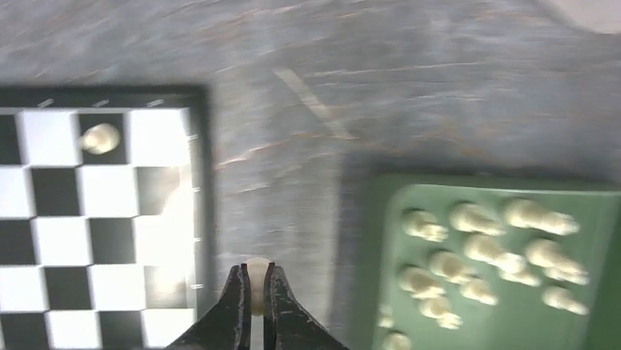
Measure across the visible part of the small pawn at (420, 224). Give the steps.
Physical size ≈ 3.0 cm
Endpoints: (404, 219), (447, 233)
Apparent size = √((447 − 404)² + (233 − 219)²) = 45 px
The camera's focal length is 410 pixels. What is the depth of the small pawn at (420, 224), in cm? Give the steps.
Distance = focal length × physical size / apparent size = 410 × 3.0 / 45 = 27.3 cm
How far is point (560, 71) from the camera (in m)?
0.259
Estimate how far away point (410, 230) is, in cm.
27.9
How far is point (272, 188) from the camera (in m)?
0.269
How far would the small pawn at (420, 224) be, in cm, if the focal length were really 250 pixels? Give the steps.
Distance = focal length × physical size / apparent size = 250 × 3.0 / 45 = 16.7 cm
